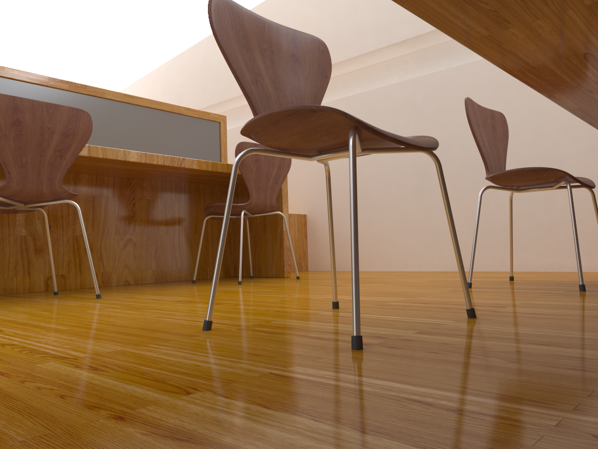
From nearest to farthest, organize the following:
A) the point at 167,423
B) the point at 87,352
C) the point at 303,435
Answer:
the point at 303,435, the point at 167,423, the point at 87,352

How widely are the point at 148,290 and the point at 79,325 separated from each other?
1103mm

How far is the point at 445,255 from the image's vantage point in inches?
121

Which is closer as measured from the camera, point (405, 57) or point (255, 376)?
point (255, 376)

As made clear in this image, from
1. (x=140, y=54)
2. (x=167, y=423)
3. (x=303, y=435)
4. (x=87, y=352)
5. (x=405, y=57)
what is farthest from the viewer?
(x=140, y=54)

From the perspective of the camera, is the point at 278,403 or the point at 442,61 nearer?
the point at 278,403

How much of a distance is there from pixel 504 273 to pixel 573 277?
1.71ft

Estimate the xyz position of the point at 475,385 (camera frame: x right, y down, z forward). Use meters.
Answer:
(0.19, 0.17, 0.55)

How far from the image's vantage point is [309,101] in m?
1.24

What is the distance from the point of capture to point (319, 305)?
1405 mm

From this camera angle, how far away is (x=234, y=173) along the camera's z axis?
1043 mm

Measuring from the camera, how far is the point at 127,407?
20.2 inches

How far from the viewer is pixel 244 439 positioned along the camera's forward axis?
414 mm

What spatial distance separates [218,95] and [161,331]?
150 inches

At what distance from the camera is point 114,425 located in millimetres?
458

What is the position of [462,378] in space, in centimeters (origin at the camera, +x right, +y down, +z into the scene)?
(18, 17, 58)

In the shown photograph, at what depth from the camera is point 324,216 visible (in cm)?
371

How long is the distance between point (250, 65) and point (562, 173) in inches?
44.1

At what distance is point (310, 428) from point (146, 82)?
17.7 ft

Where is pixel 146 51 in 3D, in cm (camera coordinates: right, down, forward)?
(-163, -185, 556)

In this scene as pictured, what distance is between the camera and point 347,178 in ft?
11.7

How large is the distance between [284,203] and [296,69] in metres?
1.73

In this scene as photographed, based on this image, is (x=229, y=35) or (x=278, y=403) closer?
(x=278, y=403)
